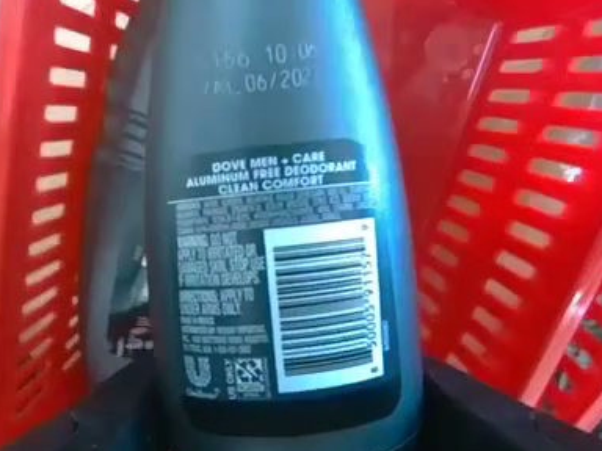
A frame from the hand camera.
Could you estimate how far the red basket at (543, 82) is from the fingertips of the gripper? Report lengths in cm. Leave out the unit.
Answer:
8.5
